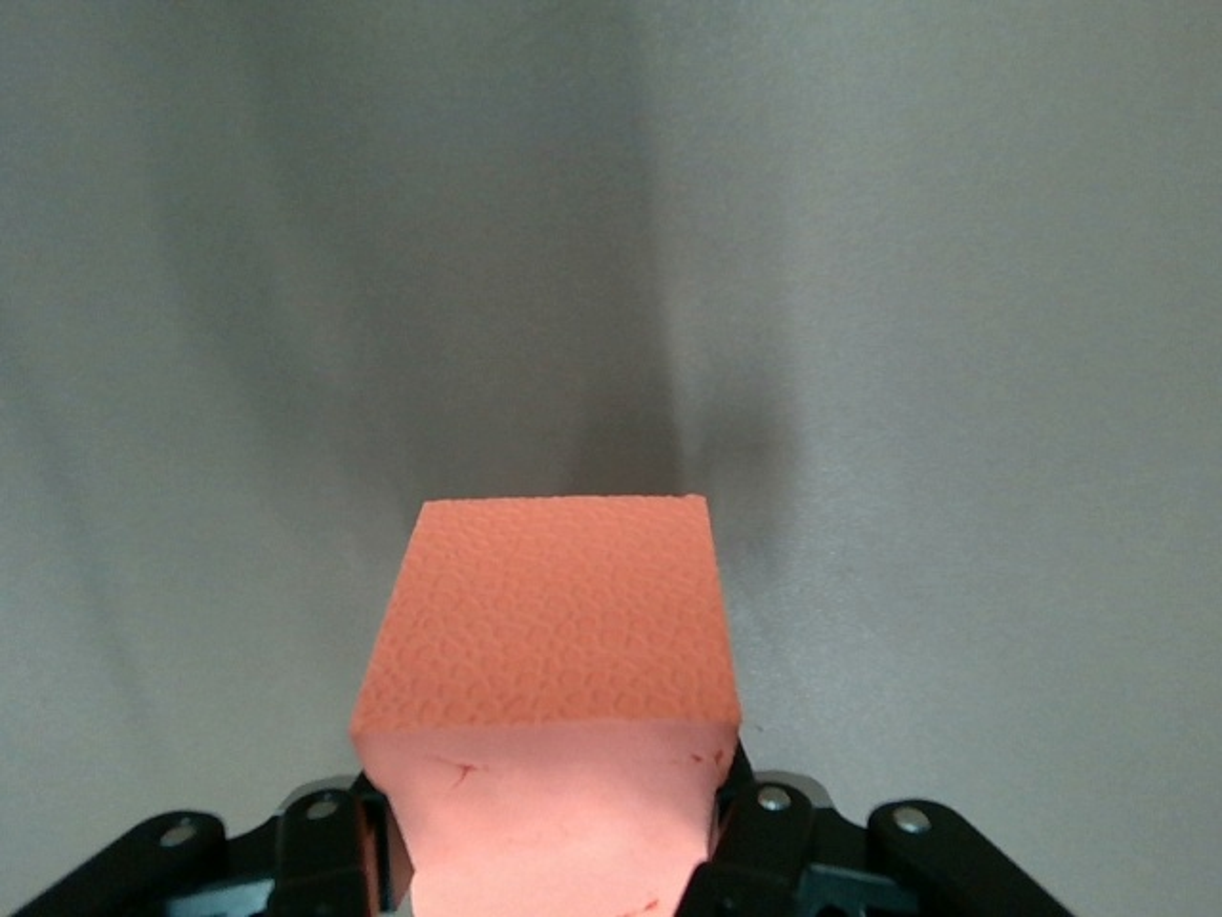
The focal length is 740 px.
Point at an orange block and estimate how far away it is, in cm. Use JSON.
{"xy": [545, 717], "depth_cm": 11.3}
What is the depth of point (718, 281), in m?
0.169
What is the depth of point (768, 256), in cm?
16.7
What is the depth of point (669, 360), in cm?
17.4
